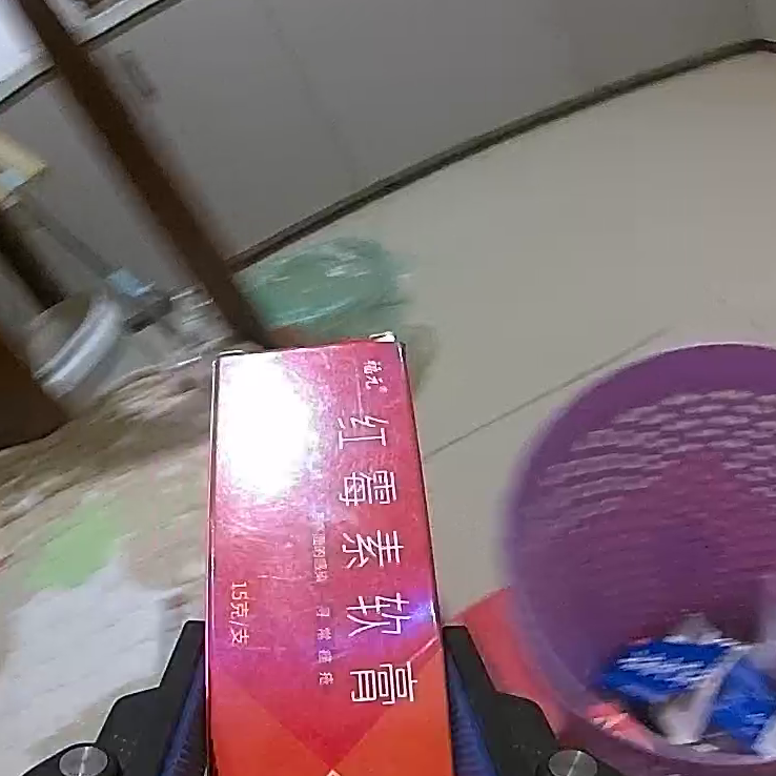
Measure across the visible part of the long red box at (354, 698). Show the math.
Physical size: about 3.9 cm
Opposite edges: (208, 708), (446, 692)
Size in the image = sqrt((446 - 208)^2 + (708 - 692)^2) = 239 px
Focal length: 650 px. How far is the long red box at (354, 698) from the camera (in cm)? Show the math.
Distance = focal length * physical size / size in the image = 650 * 3.9 / 239 = 10.6 cm
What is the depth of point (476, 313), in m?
1.11
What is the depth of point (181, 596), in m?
0.31
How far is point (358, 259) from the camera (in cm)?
99.7
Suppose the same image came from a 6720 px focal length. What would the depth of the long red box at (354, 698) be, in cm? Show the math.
Distance = focal length * physical size / size in the image = 6720 * 3.9 / 239 = 109.7 cm
